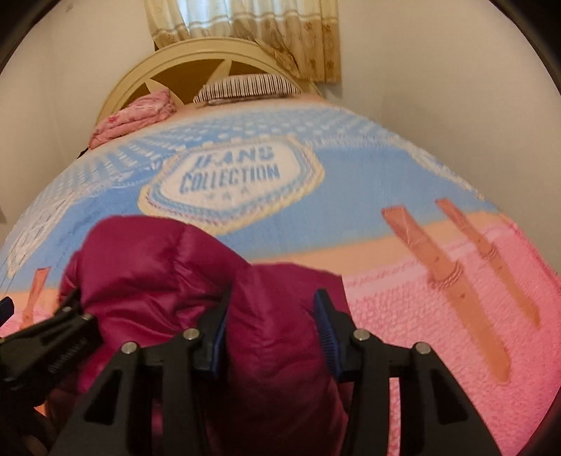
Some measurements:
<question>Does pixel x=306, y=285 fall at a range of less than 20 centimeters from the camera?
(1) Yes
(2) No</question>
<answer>(1)</answer>
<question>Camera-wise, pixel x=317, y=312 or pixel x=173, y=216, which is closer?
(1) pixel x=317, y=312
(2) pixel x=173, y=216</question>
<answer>(1)</answer>
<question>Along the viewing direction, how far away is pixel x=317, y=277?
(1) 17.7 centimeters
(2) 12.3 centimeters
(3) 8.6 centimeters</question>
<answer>(2)</answer>
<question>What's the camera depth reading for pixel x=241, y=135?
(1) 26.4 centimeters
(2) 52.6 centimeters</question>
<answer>(2)</answer>
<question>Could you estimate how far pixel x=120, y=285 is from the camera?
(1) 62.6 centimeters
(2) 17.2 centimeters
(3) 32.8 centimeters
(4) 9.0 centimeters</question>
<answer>(4)</answer>
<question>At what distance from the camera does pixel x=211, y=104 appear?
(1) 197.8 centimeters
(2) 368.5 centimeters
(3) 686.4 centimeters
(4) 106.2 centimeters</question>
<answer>(4)</answer>
